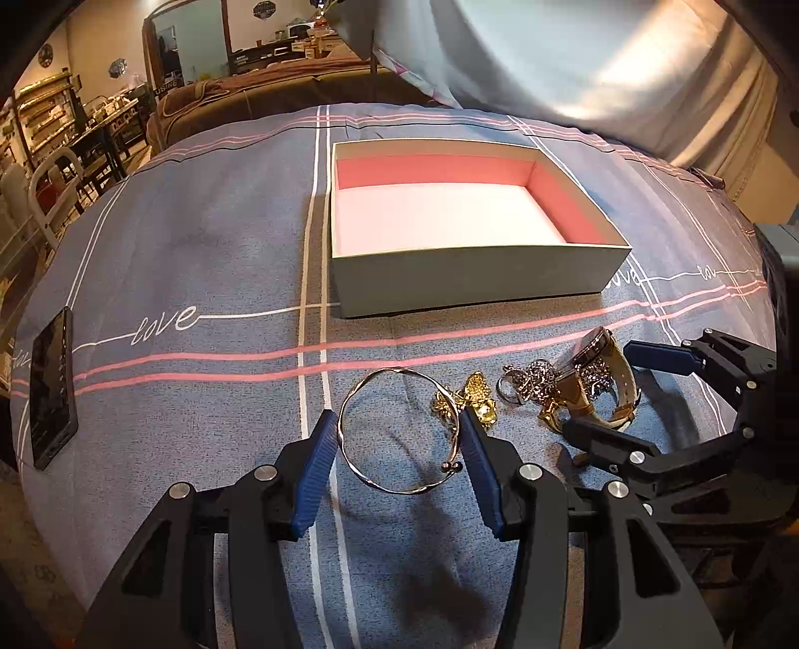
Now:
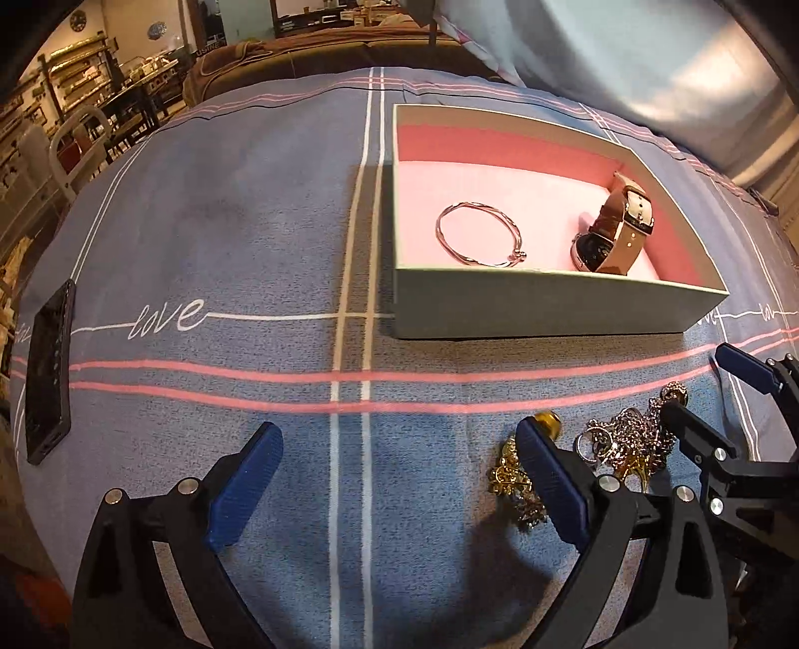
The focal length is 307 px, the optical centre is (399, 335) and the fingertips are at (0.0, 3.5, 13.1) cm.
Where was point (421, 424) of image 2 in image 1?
[366, 376]
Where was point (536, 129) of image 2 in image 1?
[458, 147]
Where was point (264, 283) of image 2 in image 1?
[242, 291]
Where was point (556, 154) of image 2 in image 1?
[477, 165]
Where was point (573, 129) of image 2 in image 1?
[490, 142]
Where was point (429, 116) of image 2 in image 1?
[364, 150]
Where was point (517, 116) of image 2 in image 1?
[441, 139]
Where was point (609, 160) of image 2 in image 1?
[523, 161]
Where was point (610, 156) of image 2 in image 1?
[524, 158]
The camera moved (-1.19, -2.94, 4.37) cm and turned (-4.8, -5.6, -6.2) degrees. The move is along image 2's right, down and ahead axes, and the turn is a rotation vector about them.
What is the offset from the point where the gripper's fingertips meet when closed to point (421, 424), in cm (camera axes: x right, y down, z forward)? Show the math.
Same point in image 1: (366, 376)
Lens distortion: small
With the camera's turn undone = (366, 376) rotated by (4.8, 5.6, 6.2) degrees = (393, 348)
Disparity in y = 348 - 424 = -76 px
Pixels from centre = 348 - 335 = 13 px
Depth = (focal length * move down - pixels from centre * move ahead) / disparity = (307 * (-2.94) - 13 * 4.37) / (-76) = (-902.58 - 56.81) / (-76) = -959.39 / (-76) = 12.6 cm
Right of the camera = (x - centre x) * depth / focal length = (421 - 399) * 12.6 / 307 = 0.9 cm
Down from the camera = (y - centre y) * depth / focal length = (424 - 335) * 12.6 / 307 = 3.7 cm
Offset = (right, down, depth) - fingertips = (0.9, 3.7, 12.6) - (0.0, 3.5, 13.1) = (0.9, 0.2, -0.5) cm
Between the fingers? yes
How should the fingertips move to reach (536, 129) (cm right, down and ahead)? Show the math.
Same point in image 1: (458, 147)
Lens distortion: too large to triangulate
Estimated depth ~ 16.7 cm
Right of the camera ~ 9.8 cm
Down from the camera ~ -14.9 cm
Offset = (right, down, depth) - fingertips = (9.8, -14.9, 16.7) - (0.0, 3.5, 13.1) = (9.8, -18.4, 3.6) cm
Between the fingers? no
